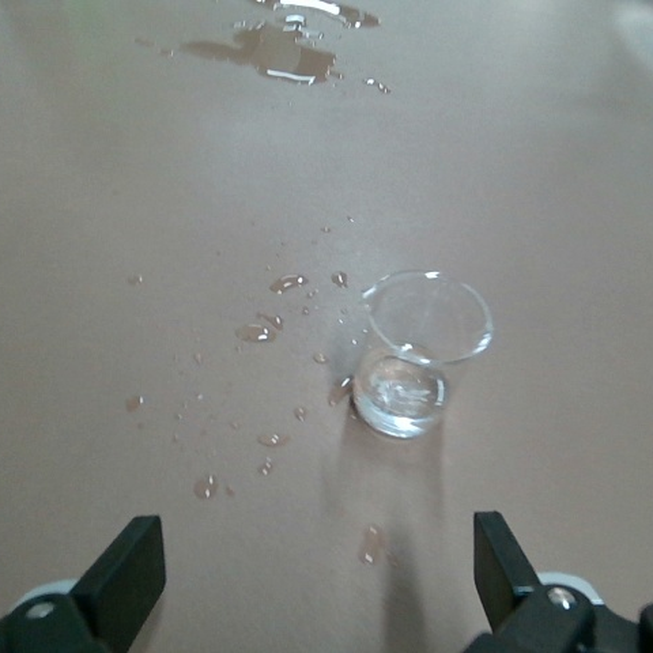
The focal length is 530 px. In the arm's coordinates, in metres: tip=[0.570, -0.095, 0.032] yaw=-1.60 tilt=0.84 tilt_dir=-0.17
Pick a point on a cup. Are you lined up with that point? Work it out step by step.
Cup: at (416, 361)
Where the gripper would land if lowered straight down: (309, 564)
Error right in the picture ≈ 0.039 m
Error up in the picture ≈ 0.071 m
Picture right, in the arm's axes = (cos(yaw), sin(yaw)) = (cos(-1.60), sin(-1.60)) = (-0.029, -1.000)
Picture up, in the arm's axes = (-sin(yaw), cos(yaw)) = (1.000, -0.029)
Move = error right × picture right + error up × picture up = 0.039 × (-0.029, -1.000) + 0.071 × (1.000, -0.029) = (0.070, -0.041) m
Goal = tip + move = (0.570, -0.095) + (0.070, -0.041) = (0.640, -0.136) m
Distance to move = √(0.070² + (-0.041)²) = 0.081 m
Lined up (within 0.02 m)? 0.081 ≥ 0.02, so no
